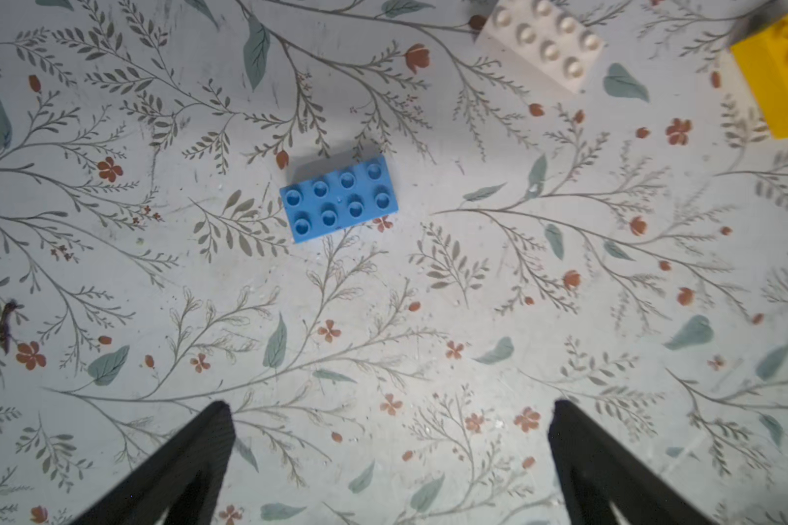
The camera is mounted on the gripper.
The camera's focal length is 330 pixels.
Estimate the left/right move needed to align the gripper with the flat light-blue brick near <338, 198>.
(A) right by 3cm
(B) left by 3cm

B

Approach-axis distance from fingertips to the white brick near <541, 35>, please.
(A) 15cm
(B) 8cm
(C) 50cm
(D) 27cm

A

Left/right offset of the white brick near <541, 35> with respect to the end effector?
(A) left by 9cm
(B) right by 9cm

B

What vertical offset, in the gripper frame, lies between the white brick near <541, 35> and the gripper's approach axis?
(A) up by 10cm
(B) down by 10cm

A

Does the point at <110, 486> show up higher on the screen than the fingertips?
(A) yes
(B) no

B

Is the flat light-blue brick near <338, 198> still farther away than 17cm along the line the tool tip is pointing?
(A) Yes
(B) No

B

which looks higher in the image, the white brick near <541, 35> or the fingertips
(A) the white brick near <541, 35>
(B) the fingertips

A

